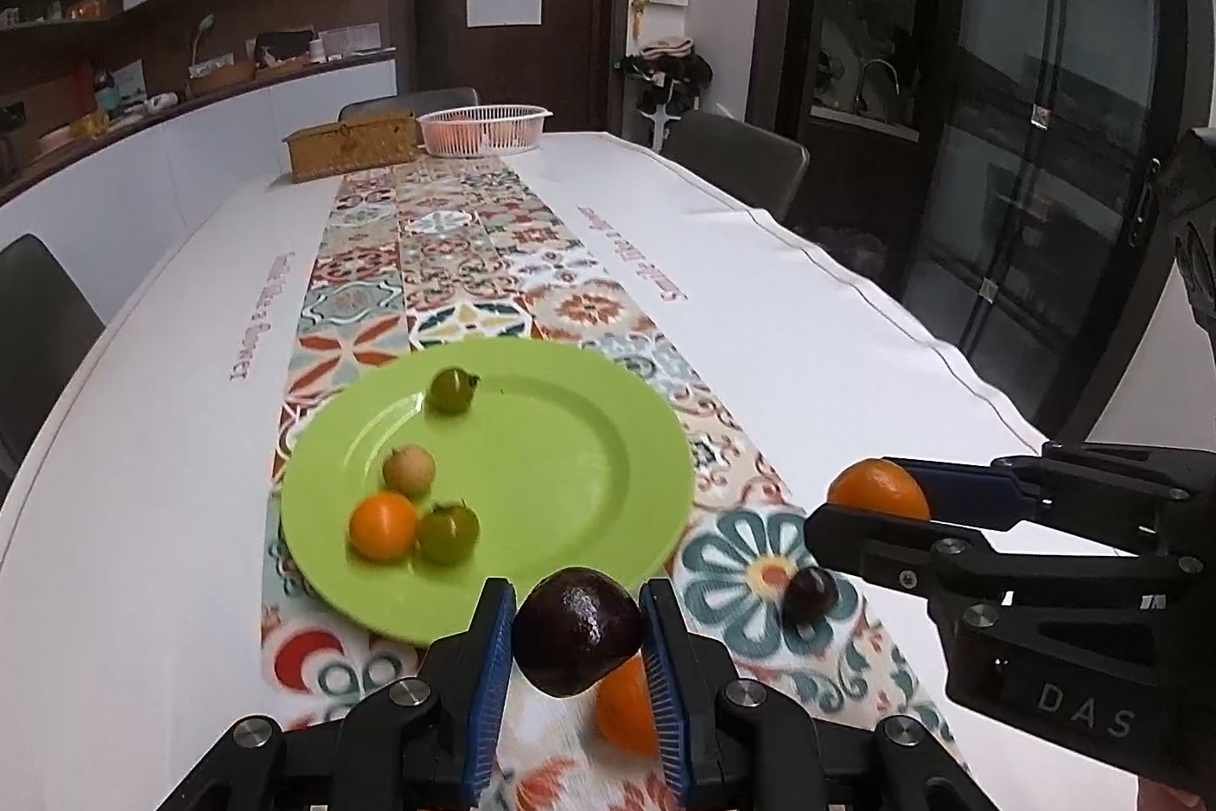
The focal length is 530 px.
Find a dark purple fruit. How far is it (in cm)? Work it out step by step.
Location: (579, 629)
Edges: (520, 671), (625, 589)
Size in the image = sqrt((625 - 520)^2 + (671 - 589)^2) = 133 px
Actual size ≈ 2.9 cm
Distance from the camera = focal length * actual size / size in the image = 530 * 2.9 / 133 = 11.6 cm
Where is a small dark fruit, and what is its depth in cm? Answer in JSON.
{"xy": [808, 594], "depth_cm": 21.6}
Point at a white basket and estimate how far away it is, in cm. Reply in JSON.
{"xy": [484, 129], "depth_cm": 81.8}
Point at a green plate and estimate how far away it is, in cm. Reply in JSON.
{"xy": [583, 477], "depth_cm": 28.4}
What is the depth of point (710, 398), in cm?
34.7
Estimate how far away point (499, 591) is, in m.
0.111
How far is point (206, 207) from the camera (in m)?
1.442
